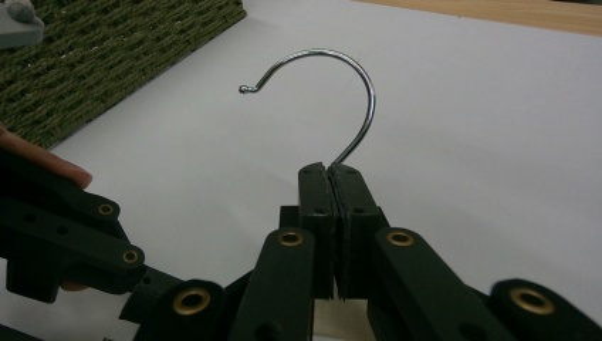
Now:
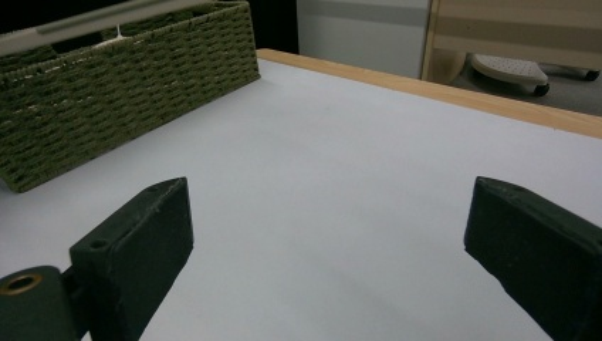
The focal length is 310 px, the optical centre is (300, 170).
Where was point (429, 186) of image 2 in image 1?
[593, 218]
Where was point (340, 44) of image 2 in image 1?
out of view
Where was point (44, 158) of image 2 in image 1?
out of view
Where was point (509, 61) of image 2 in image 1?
out of view
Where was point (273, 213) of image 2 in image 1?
hidden
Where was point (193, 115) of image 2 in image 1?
[151, 90]
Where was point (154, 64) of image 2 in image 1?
[59, 13]
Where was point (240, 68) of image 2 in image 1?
[213, 4]
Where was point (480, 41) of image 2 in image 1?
out of view
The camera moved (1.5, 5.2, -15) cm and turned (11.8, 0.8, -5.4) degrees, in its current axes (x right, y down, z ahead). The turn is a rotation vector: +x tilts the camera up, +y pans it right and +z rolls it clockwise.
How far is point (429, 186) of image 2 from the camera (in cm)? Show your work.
Same point in image 1: (593, 218)
Lens distortion: small
Without the rotation = (593, 218) rotated by (-11.8, -0.8, 5.4) degrees = (594, 315)
Disparity in x = 594 − 429 = 165 px
Pixels from centre = 594 − 300 = 294 px
Depth = (focal length × move right − pixels from centre × move ahead) ÷ disparity = (310 × 1.5 − 294 × (-15)) ÷ 165 = (465 − (-4410)) ÷ 165 = 4875 ÷ 165 = 29.5 cm
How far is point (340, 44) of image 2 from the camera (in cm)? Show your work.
Same point in image 1: out of view, so can't triangulate
Depth ≈ 163.4 cm
